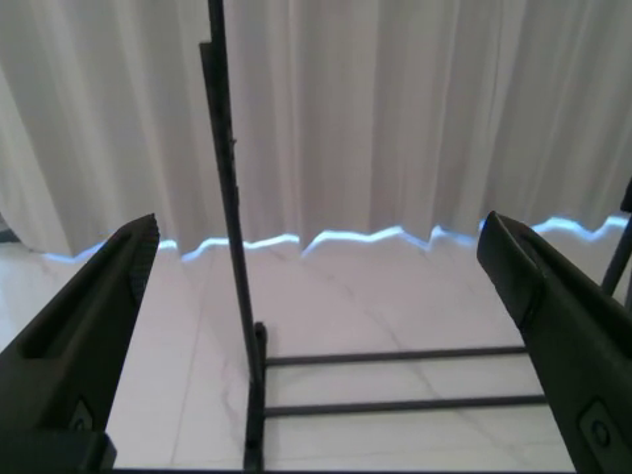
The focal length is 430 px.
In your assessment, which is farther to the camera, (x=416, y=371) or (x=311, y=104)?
(x=311, y=104)

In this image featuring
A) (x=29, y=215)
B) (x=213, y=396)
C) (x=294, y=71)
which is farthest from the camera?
(x=29, y=215)

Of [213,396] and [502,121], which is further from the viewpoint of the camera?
[502,121]

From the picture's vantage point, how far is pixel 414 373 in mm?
1051

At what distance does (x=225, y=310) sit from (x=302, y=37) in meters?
0.814

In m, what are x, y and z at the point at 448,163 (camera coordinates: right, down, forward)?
(0.427, -0.237, 1.421)

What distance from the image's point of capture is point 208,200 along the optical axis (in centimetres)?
146.0

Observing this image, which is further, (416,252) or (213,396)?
(416,252)

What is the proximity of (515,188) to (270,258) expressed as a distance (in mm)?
876

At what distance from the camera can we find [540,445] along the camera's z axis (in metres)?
0.894

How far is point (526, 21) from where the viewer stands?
124.1cm

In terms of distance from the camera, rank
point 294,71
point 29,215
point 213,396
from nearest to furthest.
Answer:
point 213,396 → point 294,71 → point 29,215

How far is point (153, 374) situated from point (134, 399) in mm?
78

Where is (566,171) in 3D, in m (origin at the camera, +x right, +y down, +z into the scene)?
(0.848, -0.221, 1.508)

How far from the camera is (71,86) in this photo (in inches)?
47.36

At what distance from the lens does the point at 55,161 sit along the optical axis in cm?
130.8

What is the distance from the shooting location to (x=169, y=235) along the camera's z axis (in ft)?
4.757

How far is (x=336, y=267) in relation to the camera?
141.9cm

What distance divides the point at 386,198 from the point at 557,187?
59.2 cm

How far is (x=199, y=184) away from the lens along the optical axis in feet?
4.656

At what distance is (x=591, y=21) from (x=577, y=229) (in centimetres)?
69.2

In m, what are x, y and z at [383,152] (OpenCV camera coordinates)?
(0.218, -0.274, 1.403)

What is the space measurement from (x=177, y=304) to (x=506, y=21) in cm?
124.3
